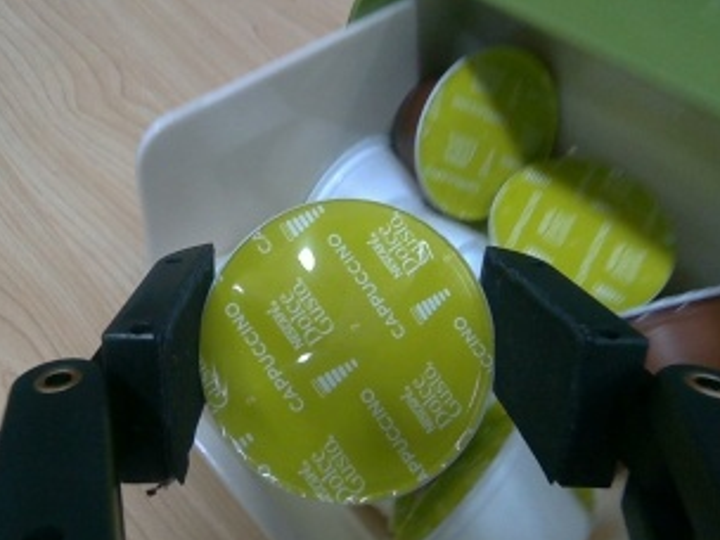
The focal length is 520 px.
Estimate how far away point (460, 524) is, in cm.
11.4
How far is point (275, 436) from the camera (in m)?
0.075
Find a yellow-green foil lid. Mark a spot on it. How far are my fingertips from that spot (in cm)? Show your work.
Where the fingertips would meet: at (335, 292), depth ≈ 11.2 cm
Yellow-green foil lid: at (346, 351), depth ≈ 7.6 cm
Forward = object depth - fingertip depth = 7.6 - 11.2 = -3.6 cm
Right of the fingertips ≈ -0.1 cm
Down from the fingertips ≈ 0.7 cm
Straight-line distance = √(forward² + right² + down²) = √((-3.6)² + (-0.1)² + 0.7²) = 3.7 cm
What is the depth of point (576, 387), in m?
0.068
